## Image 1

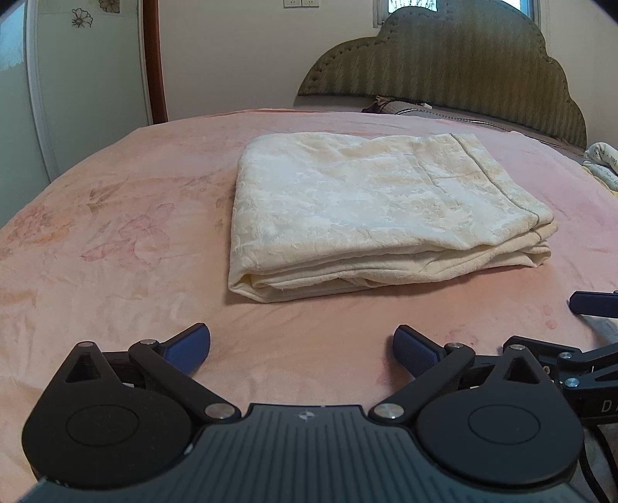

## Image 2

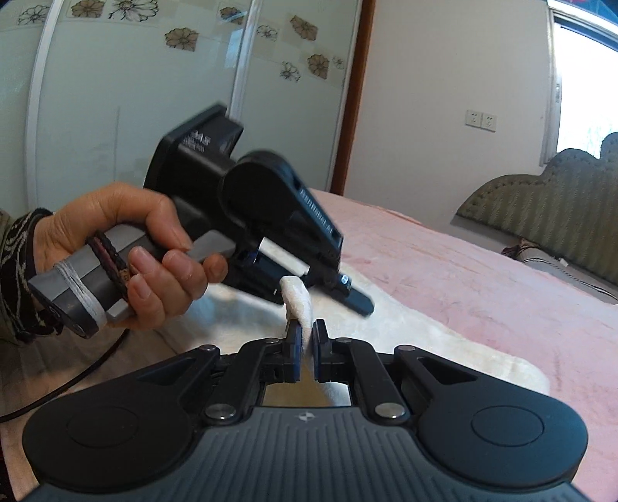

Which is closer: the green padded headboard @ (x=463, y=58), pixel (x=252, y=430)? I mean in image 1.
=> Pixel (x=252, y=430).
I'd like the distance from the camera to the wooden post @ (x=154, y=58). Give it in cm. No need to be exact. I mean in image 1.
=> 103 centimeters.
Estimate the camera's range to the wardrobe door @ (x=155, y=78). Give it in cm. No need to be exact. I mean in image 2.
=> 71 centimeters.
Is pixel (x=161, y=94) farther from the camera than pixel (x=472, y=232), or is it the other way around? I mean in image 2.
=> Pixel (x=472, y=232).
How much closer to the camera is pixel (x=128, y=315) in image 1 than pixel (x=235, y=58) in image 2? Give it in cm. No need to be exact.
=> 75 centimeters.
